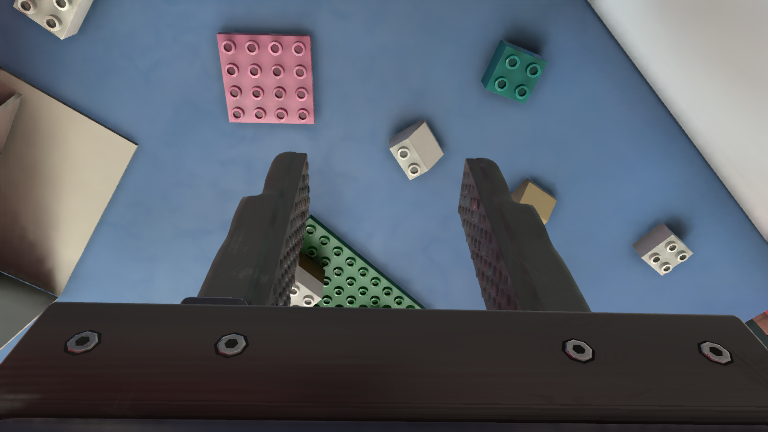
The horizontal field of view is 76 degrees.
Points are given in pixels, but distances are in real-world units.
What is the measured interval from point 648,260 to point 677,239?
0.029 meters

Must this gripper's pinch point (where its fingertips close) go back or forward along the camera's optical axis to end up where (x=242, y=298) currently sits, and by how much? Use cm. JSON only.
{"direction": "back", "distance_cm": 6.7}

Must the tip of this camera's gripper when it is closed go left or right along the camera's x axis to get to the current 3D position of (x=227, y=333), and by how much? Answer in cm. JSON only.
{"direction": "left", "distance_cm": 2.3}

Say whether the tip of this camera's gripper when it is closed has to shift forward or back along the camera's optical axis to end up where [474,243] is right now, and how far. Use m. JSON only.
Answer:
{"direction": "back", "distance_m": 0.024}

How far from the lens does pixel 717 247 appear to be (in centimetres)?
44.7

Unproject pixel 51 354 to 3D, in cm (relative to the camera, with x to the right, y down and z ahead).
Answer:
(-4.6, 1.9, 6.7)

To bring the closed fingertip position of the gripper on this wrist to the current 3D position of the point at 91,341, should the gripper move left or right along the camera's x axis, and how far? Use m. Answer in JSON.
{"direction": "left", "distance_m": 0.042}

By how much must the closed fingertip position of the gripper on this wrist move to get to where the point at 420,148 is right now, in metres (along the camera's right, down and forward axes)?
(0.027, -0.040, 0.208)

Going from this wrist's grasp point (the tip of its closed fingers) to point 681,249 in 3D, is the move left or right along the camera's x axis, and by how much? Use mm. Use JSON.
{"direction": "right", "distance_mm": 256}

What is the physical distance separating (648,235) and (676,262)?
3.3 centimetres

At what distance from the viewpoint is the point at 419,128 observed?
0.369 m

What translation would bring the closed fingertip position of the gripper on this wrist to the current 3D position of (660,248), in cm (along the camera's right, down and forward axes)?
(23.7, 3.9, 25.9)

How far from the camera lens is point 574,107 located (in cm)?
37.4

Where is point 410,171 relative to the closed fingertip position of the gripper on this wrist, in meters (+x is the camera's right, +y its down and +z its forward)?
(0.020, -0.023, 0.211)

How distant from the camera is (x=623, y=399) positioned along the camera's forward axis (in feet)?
0.214

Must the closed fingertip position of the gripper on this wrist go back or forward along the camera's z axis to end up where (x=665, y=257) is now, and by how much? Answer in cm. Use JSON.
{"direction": "forward", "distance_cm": 26.4}

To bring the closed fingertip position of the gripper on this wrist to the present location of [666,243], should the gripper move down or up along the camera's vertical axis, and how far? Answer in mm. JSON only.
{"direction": "down", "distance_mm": 35}

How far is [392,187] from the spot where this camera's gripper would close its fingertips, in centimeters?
24.5

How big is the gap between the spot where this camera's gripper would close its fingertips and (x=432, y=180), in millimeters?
245

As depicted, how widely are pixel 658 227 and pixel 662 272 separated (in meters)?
0.041
